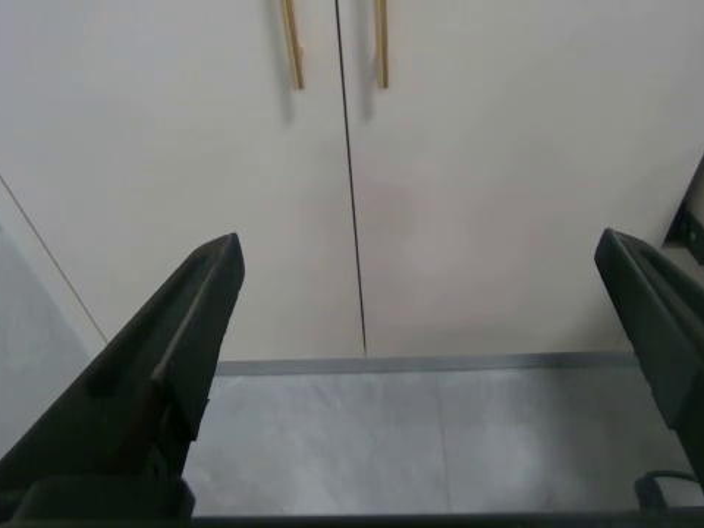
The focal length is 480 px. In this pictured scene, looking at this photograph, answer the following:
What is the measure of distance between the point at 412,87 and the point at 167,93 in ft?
0.818

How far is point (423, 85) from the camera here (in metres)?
0.490

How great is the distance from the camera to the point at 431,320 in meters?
0.732

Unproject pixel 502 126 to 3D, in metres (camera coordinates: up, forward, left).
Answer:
(0.151, 0.518, -0.166)

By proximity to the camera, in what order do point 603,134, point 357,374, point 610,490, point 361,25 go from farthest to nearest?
point 357,374 → point 610,490 → point 603,134 → point 361,25

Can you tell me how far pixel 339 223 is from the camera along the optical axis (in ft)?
2.003

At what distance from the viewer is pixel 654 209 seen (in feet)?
1.911

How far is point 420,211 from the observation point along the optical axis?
59.7cm

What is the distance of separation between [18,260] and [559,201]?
0.690m

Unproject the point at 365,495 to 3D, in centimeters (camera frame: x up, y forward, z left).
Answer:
(-36.7, 75.2, -2.3)

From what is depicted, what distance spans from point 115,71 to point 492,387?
2.457 feet

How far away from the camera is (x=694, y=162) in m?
0.538

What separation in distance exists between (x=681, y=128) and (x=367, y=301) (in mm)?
451

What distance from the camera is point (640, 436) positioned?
30.38 inches

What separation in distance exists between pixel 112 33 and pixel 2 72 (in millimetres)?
124

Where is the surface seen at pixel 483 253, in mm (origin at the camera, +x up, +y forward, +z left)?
(15, 639, -179)

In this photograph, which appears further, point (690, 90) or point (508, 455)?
point (508, 455)

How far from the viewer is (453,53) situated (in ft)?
1.534

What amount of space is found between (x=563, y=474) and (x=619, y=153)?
517 millimetres

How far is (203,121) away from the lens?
52.0cm

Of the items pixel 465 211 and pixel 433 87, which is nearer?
pixel 433 87

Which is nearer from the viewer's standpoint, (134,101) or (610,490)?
(134,101)

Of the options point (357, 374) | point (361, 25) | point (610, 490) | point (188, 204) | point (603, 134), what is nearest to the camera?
point (361, 25)
